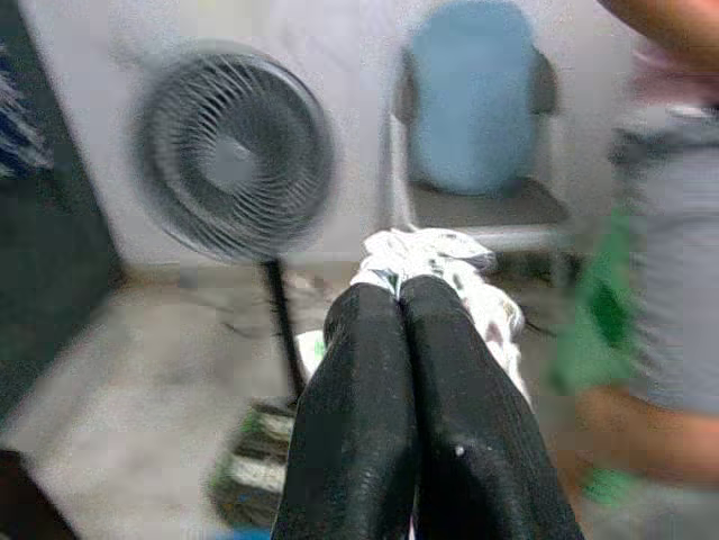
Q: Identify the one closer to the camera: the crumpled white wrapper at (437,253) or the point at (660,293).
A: the crumpled white wrapper at (437,253)
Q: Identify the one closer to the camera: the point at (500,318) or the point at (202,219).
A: the point at (500,318)
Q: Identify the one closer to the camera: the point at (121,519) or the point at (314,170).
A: the point at (314,170)
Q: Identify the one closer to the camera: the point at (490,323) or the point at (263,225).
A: the point at (490,323)
